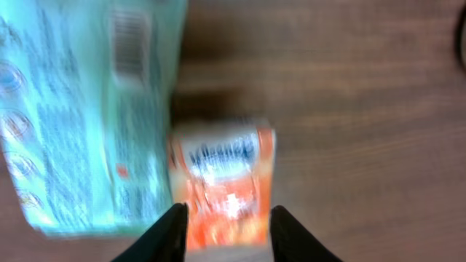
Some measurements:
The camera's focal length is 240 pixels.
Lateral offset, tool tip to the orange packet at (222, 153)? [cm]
left by 0.4
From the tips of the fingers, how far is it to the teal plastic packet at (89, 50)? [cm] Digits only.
8.7
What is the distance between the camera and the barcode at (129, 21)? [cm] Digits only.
9.2
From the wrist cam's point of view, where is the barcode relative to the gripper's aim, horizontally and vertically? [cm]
left by 4.0; up by 7.2
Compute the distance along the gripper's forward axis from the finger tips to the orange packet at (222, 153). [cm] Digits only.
1.9
